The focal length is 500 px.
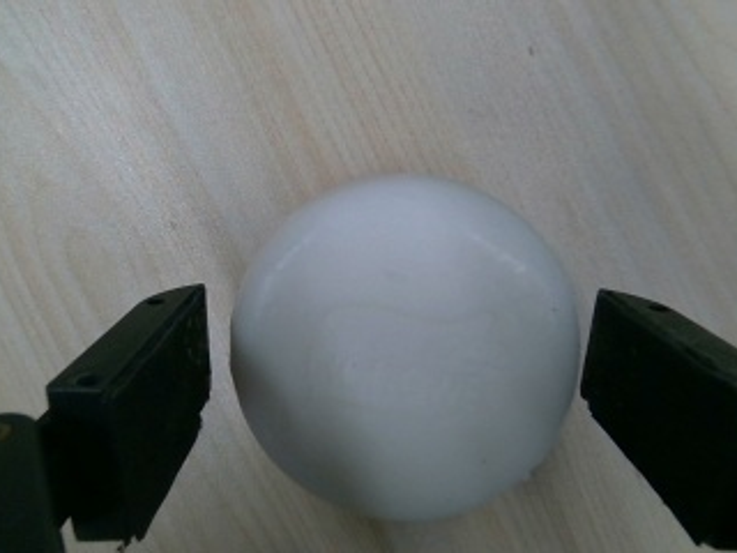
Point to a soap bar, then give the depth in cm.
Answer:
(401,358), 8.9 cm

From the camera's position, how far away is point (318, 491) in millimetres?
94

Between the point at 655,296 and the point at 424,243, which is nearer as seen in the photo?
the point at 424,243

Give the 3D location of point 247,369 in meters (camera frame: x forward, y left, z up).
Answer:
(0.092, 0.023, -0.017)

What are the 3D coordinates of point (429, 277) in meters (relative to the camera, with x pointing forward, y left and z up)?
(0.089, -0.011, 0.000)

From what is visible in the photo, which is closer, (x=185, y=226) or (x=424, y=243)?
(x=424, y=243)

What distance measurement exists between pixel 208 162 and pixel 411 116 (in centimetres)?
5.0

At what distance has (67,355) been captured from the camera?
4.87 inches

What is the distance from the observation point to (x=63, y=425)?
6.1cm

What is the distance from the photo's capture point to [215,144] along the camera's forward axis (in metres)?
0.119

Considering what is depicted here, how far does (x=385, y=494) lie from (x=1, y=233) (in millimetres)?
111

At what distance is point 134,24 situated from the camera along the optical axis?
11.5cm

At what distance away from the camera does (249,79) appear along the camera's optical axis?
0.384ft

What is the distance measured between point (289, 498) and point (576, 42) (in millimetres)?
132

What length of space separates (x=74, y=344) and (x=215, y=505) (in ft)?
0.181

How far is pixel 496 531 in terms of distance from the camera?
0.132 metres

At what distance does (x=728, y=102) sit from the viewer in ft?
0.395
